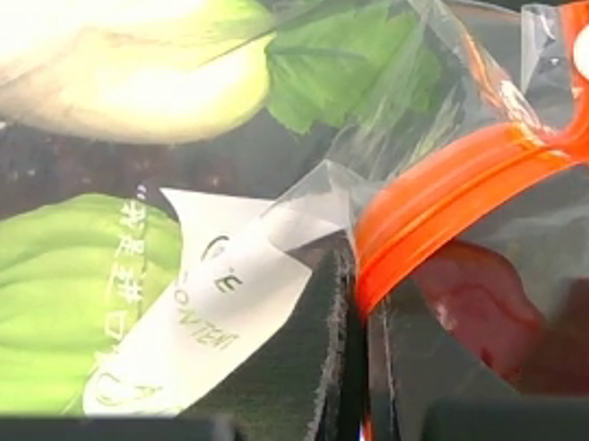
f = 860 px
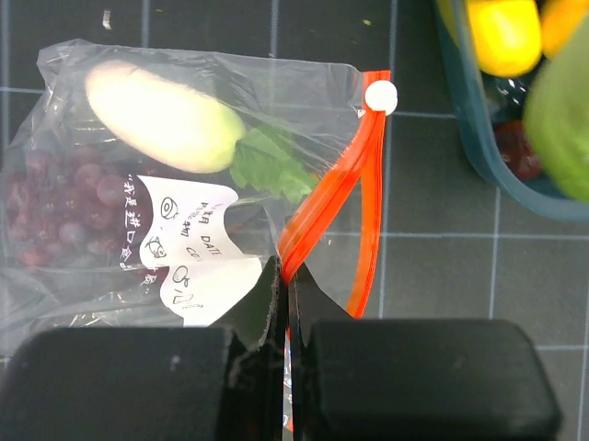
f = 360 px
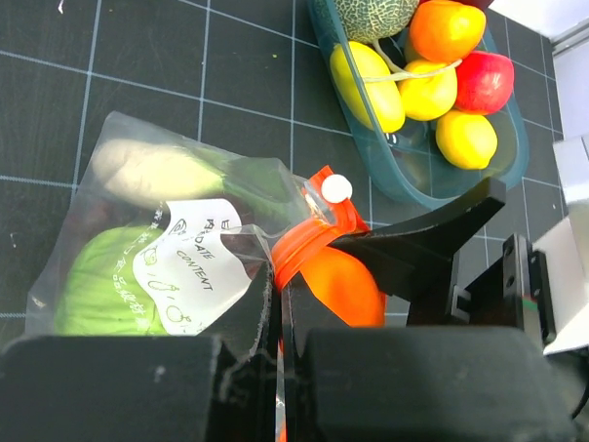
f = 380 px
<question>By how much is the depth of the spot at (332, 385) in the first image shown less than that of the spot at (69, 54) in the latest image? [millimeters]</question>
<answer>250 millimeters</answer>
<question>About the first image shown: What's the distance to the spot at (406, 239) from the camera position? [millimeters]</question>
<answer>about 136 millimeters</answer>
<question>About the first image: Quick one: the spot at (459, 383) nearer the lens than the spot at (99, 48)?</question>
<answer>yes</answer>
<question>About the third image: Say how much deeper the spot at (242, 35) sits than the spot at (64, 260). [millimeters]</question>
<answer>about 119 millimeters</answer>
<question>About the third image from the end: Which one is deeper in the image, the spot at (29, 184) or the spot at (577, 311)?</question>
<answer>the spot at (29, 184)</answer>
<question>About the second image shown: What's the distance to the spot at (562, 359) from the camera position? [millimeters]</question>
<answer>about 351 millimeters</answer>
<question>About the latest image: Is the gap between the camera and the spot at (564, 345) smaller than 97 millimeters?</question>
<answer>no</answer>
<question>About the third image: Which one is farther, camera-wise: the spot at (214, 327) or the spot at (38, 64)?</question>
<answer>the spot at (38, 64)</answer>
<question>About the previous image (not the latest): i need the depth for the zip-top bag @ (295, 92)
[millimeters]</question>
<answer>about 300 millimeters</answer>
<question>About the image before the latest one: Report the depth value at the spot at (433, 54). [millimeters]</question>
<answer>about 317 millimeters</answer>
